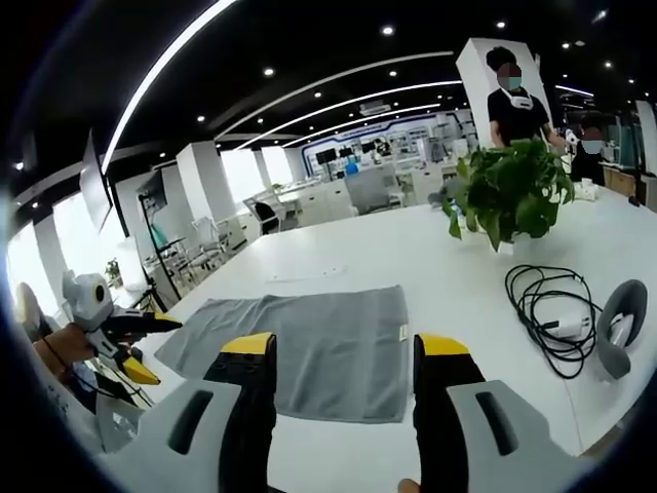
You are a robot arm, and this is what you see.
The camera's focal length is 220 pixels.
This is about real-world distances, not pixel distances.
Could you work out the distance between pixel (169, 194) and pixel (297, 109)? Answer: approx 3.71 m
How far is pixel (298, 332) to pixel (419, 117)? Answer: They're about 6.50 m apart.
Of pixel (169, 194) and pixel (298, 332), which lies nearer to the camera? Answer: I'd say pixel (298, 332).
